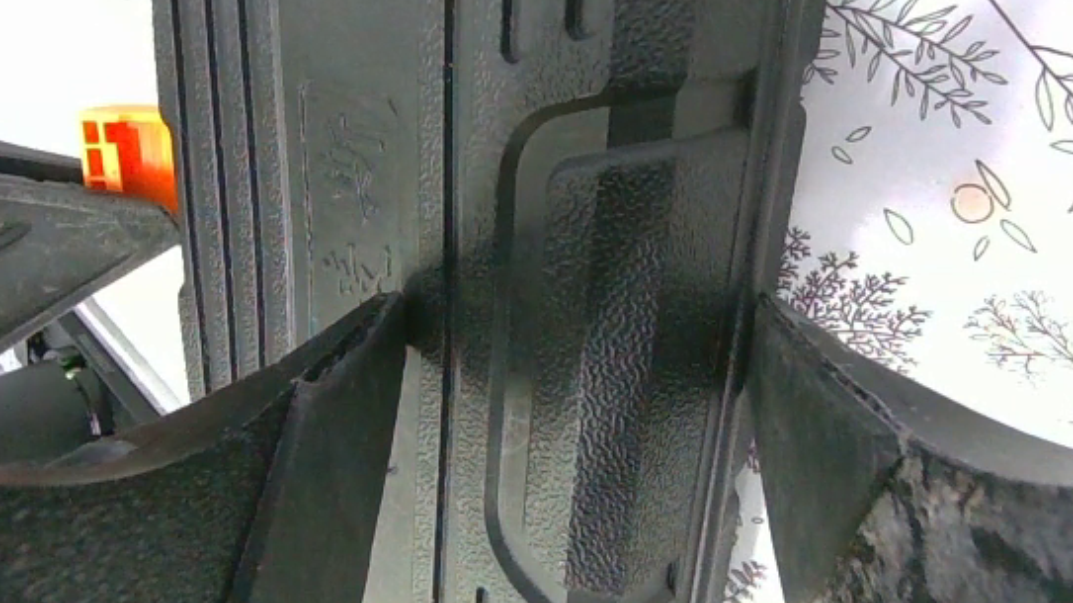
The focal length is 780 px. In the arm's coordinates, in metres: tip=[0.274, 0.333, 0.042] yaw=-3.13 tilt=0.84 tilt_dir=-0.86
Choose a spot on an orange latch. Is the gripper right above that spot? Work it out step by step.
Orange latch: pixel (127, 145)
Going straight down, the gripper lands at: (576, 311)
Offset right in the image ≈ -0.136 m
Offset up in the image ≈ 0.022 m
Image right, in the arm's axes = (cos(yaw), sin(yaw)) = (cos(-3.13), sin(-3.13)) = (-1.000, -0.012)
Image up, in the arm's axes = (-sin(yaw), cos(yaw)) = (0.012, -1.000)
Move = offset right × image right + offset up × image up = -0.136 × (-1.000, -0.012) + 0.022 × (0.012, -1.000) = (0.136, -0.020) m
Target = tip + move = (0.274, 0.333) + (0.136, -0.020) = (0.410, 0.313) m
Distance to move = √(0.136² + (-0.020)²) = 0.137 m
Lined up (within 0.02 m)? 0.137 ≥ 0.02, so no
